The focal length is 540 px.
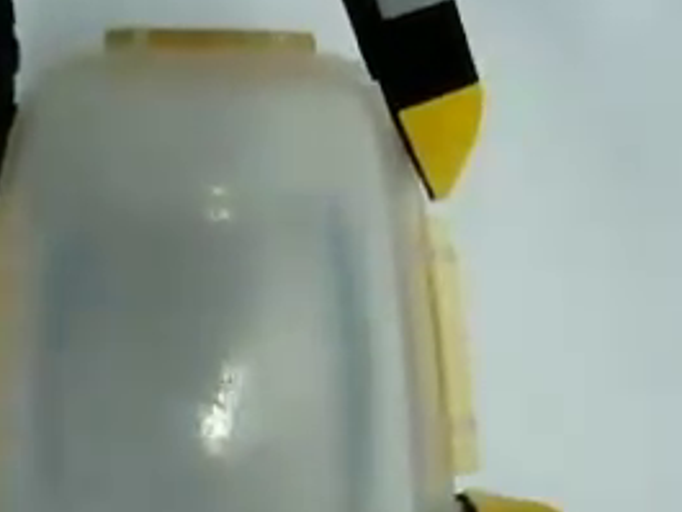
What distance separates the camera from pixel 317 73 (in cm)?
17.1

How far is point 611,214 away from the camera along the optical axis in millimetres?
251

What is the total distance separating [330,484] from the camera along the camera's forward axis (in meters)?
0.135

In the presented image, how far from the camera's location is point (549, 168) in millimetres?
251

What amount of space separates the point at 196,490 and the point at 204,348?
3.9 centimetres

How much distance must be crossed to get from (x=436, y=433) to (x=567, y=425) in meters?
0.091

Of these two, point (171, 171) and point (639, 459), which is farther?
point (639, 459)

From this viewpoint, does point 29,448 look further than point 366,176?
No

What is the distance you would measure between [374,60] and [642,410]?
20.5cm

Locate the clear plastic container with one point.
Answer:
(194, 384)

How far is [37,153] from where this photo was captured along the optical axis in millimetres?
139

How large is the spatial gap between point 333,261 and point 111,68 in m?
0.091

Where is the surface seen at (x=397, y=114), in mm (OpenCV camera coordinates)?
(12, -28, 108)

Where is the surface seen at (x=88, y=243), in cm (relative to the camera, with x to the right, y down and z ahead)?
(-7.1, -0.4, 14.2)

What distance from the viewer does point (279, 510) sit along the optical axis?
13.0 centimetres

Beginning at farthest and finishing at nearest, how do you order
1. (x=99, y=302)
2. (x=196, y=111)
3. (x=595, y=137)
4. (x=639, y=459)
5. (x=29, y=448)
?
(x=595, y=137), (x=639, y=459), (x=196, y=111), (x=99, y=302), (x=29, y=448)

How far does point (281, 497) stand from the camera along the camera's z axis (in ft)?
0.433

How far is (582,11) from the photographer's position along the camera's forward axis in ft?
1.057
